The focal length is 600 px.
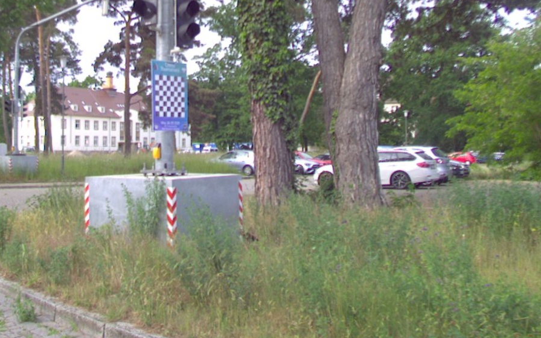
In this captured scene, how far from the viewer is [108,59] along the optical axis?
132 feet

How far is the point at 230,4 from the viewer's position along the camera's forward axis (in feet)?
32.4

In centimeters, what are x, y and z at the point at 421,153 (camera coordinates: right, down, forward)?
(530, -60, 2298)

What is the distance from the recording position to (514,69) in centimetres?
2960

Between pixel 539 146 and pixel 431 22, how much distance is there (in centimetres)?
1709

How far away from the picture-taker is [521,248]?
23.5 ft

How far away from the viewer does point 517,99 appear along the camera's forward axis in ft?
88.7

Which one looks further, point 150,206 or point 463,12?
point 463,12

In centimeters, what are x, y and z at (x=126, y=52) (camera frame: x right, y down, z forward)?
(-973, -766, 3943)

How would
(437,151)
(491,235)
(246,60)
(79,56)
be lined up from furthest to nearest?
(79,56)
(437,151)
(246,60)
(491,235)

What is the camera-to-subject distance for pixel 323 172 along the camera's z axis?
1111 cm

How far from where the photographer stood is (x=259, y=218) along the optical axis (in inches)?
356

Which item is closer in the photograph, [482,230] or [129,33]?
[482,230]

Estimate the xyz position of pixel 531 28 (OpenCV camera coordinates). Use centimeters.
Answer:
(1031, -558, 2621)

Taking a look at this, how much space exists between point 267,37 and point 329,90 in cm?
146

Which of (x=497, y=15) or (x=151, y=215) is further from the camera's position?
(x=497, y=15)

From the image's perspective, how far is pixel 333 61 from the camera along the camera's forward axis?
10601 mm

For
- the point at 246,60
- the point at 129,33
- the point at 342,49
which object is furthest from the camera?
the point at 129,33

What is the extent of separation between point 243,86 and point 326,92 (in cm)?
147

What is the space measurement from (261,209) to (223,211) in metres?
1.92

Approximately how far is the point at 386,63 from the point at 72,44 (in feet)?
187

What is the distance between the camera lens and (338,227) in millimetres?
6767

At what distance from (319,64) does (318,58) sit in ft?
0.40
